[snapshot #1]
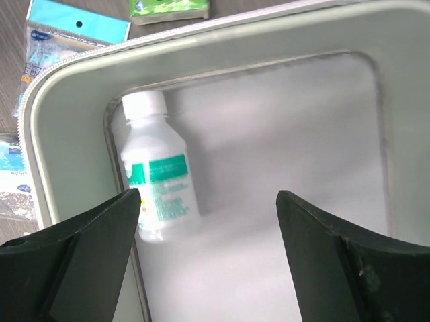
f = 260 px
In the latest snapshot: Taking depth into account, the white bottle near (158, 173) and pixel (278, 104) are 9.9 cm apart.
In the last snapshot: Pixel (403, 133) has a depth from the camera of 18.0 cm.
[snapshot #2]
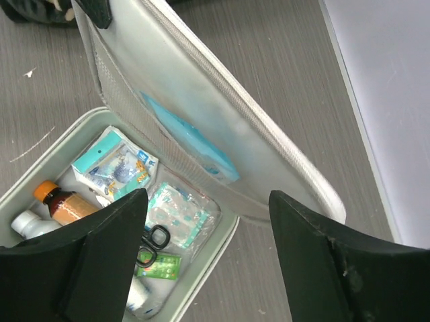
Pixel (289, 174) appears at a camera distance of 16.1 cm.
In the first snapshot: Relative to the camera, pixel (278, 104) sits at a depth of 19.3 cm.
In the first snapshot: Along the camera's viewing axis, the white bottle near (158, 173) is 17.1 cm out.
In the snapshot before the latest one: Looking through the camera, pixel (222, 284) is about 22.3 cm away.
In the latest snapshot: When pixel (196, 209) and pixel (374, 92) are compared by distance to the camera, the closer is pixel (196, 209).
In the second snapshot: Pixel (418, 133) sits 47.2 cm from the camera.
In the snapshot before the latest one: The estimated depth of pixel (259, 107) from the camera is 19.5 cm.
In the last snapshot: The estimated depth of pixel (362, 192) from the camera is 52.6 cm.
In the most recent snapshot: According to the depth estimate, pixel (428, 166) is 46.7 cm from the camera.
